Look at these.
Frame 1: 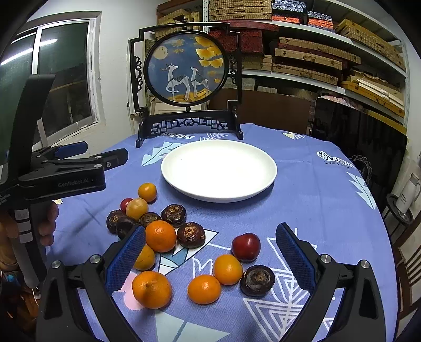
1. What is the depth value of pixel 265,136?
60.1 centimetres
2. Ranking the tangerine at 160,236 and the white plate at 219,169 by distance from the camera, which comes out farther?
the white plate
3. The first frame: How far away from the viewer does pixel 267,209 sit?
27.6 centimetres
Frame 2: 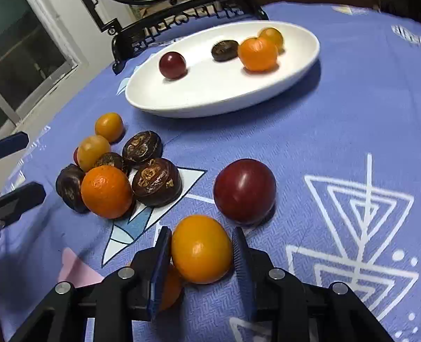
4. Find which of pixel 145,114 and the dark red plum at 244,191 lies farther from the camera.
pixel 145,114
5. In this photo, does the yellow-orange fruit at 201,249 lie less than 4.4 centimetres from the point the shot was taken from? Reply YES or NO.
NO
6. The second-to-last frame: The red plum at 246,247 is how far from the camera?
18.3 centimetres
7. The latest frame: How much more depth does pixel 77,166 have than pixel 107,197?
5.5 centimetres
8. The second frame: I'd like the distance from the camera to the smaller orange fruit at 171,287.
10.3 centimetres
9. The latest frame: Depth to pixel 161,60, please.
26.9 centimetres
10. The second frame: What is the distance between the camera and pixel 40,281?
15.1 centimetres
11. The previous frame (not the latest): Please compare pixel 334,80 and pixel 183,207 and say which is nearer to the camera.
pixel 183,207
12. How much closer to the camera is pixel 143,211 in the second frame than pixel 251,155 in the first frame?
24.8 centimetres
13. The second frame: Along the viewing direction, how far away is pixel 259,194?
11.0 centimetres
